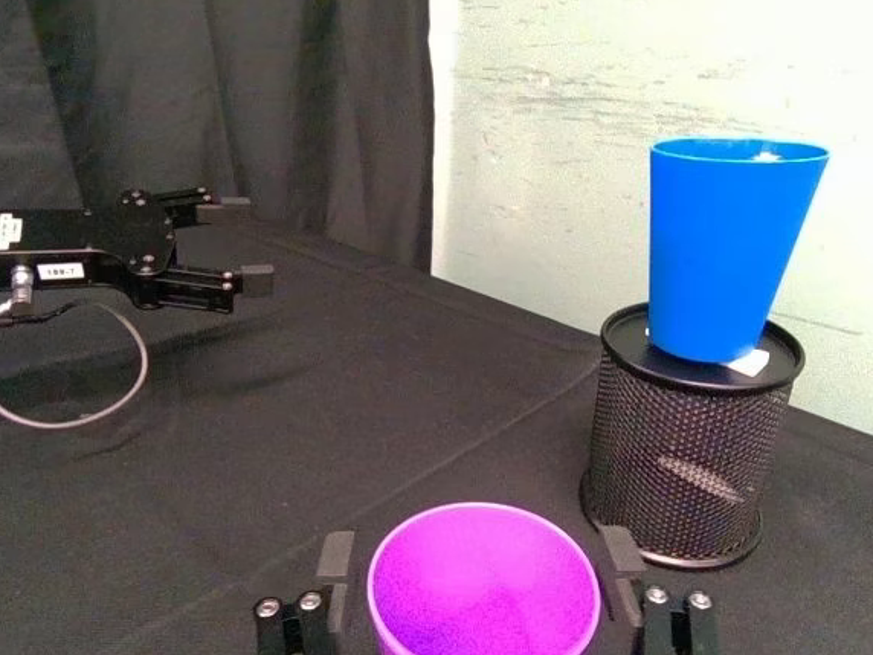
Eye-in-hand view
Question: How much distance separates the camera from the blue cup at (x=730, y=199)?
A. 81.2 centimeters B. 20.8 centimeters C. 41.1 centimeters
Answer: B.

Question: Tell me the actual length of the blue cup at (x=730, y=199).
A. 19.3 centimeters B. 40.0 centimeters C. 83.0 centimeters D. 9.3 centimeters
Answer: D.

